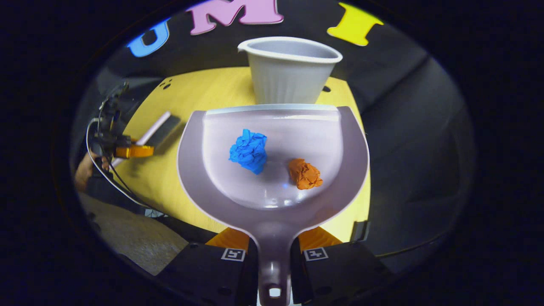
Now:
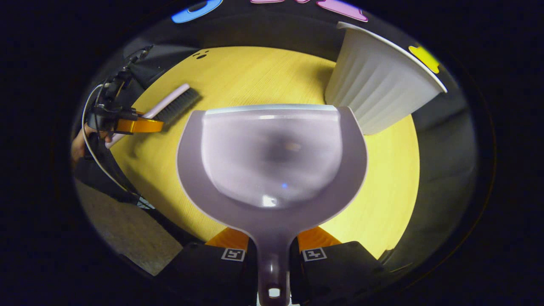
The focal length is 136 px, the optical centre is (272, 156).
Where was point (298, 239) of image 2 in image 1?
on the gripper
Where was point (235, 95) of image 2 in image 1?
hidden
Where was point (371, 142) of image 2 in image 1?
hidden
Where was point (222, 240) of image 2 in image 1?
on the gripper
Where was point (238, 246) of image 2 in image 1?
on the gripper
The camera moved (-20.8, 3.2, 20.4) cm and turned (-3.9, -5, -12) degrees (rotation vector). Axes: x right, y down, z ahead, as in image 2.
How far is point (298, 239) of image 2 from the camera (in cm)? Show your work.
Match in image 1: it moves with the camera, so can't triangulate
Depth ≈ 8.4 cm
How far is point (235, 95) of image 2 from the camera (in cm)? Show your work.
Match in image 1: hidden, so can't triangulate
Depth ≈ 25.8 cm
